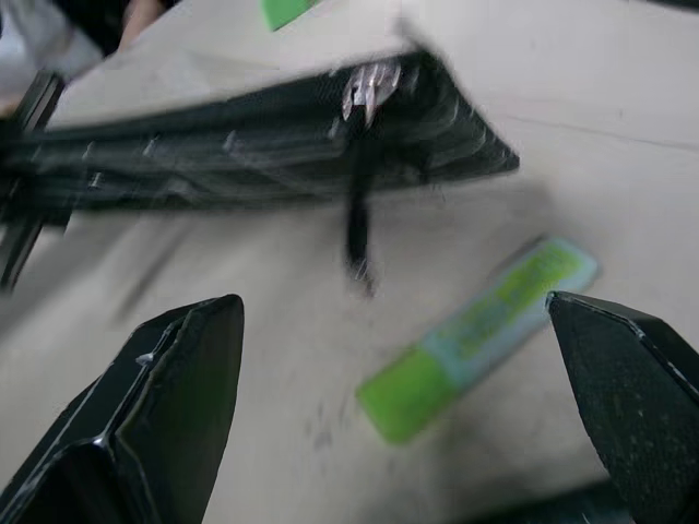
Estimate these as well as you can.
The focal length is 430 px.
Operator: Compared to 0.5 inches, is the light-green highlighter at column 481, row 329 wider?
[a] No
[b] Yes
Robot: b
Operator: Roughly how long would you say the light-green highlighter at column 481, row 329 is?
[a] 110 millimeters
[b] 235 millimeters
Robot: a
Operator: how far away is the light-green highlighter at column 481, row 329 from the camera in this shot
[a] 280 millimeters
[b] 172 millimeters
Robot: b
